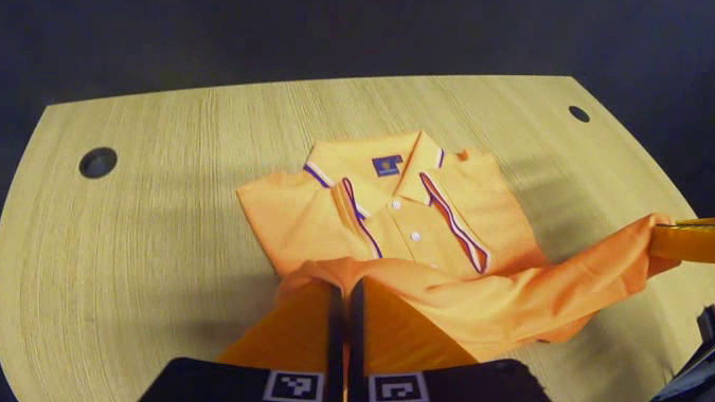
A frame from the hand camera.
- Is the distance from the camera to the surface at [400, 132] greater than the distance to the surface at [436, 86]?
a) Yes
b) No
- b) No
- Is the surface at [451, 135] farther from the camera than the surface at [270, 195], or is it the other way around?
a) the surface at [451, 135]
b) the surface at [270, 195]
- a) the surface at [451, 135]
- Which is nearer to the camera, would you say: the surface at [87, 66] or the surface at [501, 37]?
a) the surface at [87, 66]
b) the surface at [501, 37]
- a) the surface at [87, 66]
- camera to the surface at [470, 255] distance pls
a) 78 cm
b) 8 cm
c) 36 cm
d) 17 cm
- c) 36 cm
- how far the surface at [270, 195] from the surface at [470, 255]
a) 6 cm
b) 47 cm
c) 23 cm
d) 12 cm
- c) 23 cm
